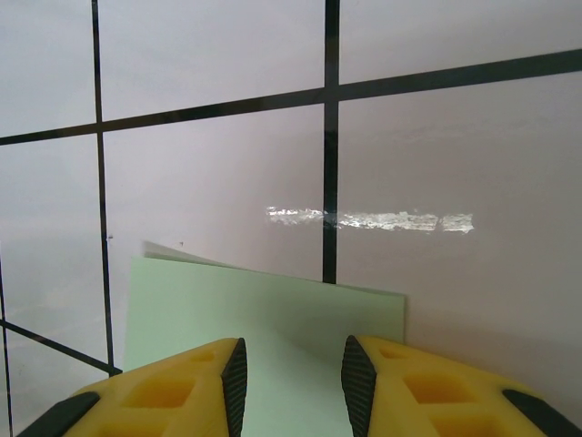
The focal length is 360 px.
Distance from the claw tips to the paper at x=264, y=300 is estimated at 0.02 metres.
